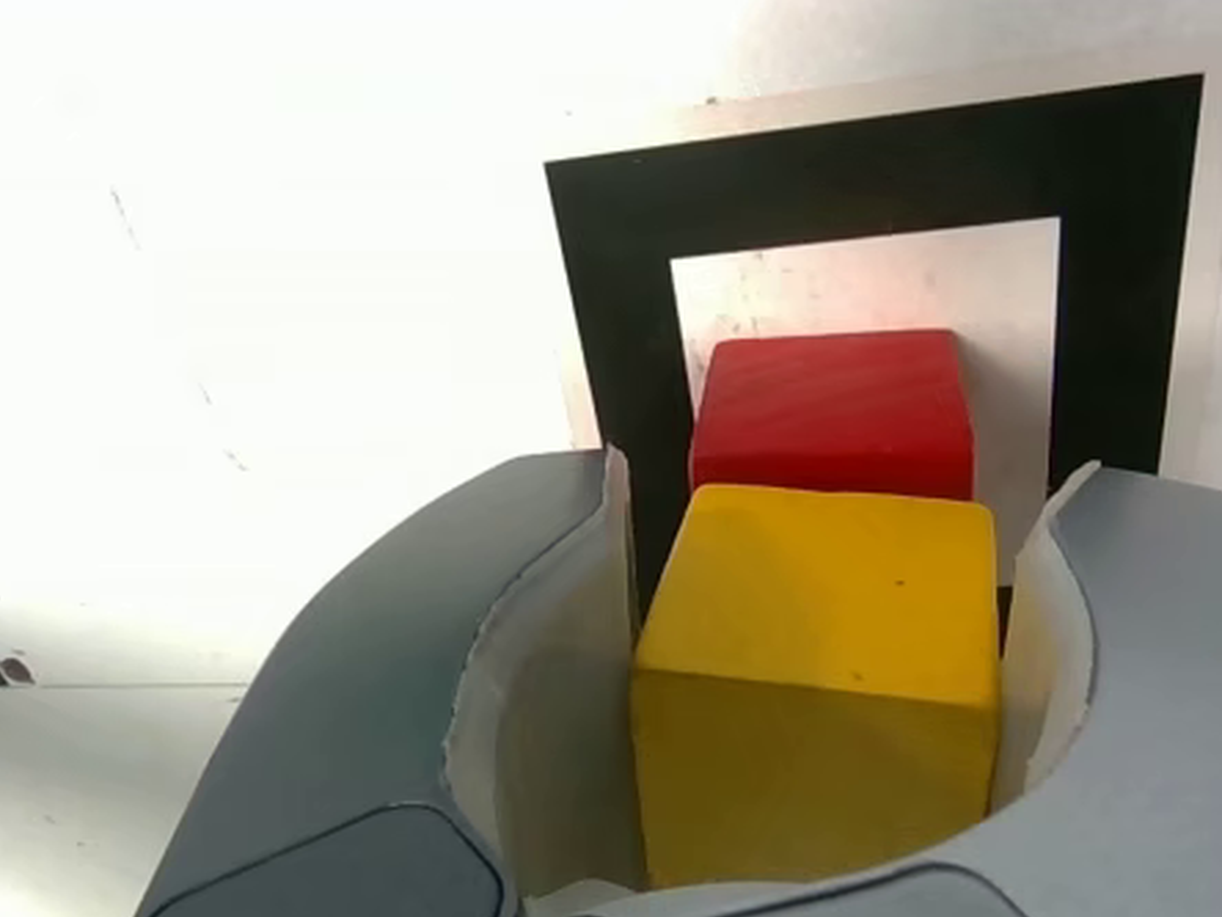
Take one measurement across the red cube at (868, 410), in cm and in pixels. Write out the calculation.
True size ≈ 4.0 cm
Edge pixels: (699, 404), (969, 415)
Size in pixels = √((969 − 699)² + (415 − 404)²) = 270 px
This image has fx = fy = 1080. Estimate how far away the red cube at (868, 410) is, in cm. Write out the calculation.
Depth = focal length × true size / size in pixels = 1080 × 4.0 / 270 = 16.0 cm
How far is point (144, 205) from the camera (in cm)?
19.0
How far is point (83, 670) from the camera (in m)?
0.27
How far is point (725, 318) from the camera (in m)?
0.18
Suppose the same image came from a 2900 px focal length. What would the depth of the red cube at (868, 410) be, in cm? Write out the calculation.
Depth = focal length × true size / size in pixels = 2900 × 4.0 / 270 = 43.0 cm
